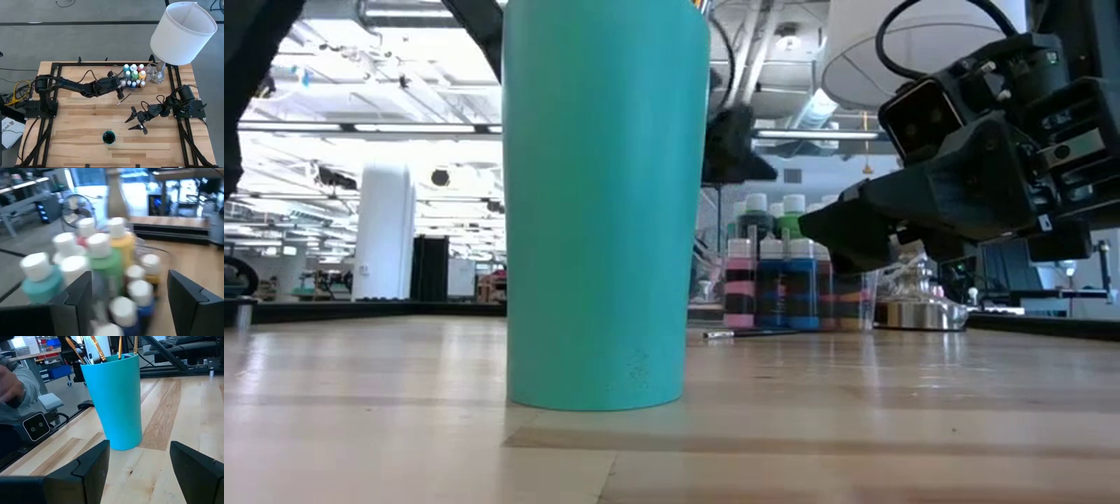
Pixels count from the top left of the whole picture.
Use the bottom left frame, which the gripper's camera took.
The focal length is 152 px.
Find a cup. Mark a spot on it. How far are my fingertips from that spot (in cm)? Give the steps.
Where the fingertips would meet: at (141, 446), depth ~ 10.9 cm
Cup: at (115, 401), depth ~ 19.2 cm
Forward = object depth - fingertip depth = 19.2 - 10.9 = 8.3 cm
Right of the fingertips ~ -2.3 cm
Down from the fingertips ~ -4.3 cm
Total distance = sqrt(forward**2 + right**2 + down**2) = sqrt(8.3**2 + (-2.3)**2 + (-4.3)**2) = 9.6 cm
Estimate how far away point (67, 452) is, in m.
0.251
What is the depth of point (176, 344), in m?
0.801
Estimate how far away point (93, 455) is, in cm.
7.8
